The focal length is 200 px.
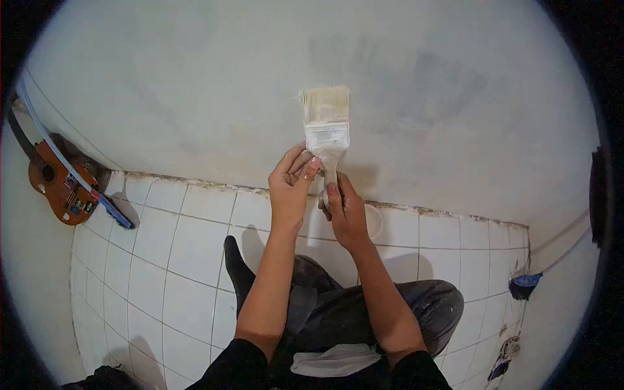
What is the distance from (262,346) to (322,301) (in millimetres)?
149

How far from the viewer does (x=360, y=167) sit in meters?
0.431

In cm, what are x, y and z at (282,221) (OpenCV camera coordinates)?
(-2.8, 3.7, 30.6)

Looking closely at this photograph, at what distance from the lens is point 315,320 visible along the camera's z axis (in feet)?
1.096

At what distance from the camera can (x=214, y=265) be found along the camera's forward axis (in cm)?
54.4

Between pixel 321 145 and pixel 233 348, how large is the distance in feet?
1.203

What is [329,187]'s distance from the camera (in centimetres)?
31.8

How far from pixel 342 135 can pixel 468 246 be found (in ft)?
2.302

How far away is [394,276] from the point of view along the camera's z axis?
0.516m

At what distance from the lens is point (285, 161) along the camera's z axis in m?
0.301

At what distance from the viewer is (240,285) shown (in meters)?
0.403

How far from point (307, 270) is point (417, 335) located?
0.276 metres

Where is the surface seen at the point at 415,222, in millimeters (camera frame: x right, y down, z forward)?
(372, 84, 568)

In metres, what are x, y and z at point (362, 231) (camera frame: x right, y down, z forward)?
(0.102, 0.056, 0.316)

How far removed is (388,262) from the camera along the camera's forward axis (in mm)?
525

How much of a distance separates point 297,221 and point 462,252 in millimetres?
654

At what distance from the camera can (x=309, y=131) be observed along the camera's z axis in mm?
268

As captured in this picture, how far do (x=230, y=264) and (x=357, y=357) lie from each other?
0.347 meters
